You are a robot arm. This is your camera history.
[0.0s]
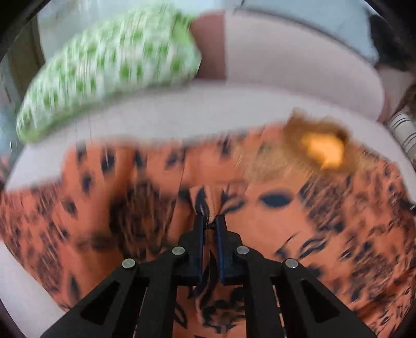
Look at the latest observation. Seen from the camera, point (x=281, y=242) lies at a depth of 11.1 cm.
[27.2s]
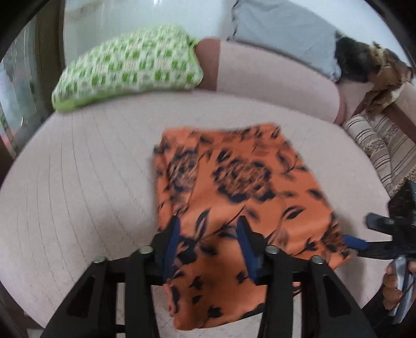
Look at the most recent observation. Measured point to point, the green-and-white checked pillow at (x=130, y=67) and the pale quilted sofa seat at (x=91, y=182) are 35.0 cm apart.
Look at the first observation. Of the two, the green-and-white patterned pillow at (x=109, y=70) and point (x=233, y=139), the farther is the green-and-white patterned pillow at (x=109, y=70).
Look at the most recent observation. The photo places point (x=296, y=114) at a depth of 54.5 cm.
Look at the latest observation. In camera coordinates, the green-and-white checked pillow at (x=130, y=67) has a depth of 33.9 cm.
